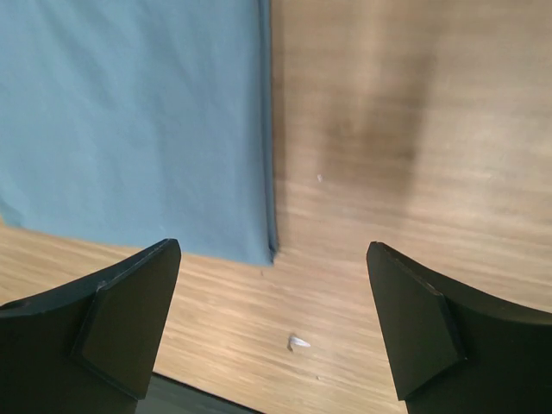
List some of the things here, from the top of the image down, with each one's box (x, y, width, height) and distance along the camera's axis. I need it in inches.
- blue folded cloth: [0, 0, 277, 265]; 8.7 in
- small white scrap: [287, 335, 23, 17]; 9.9 in

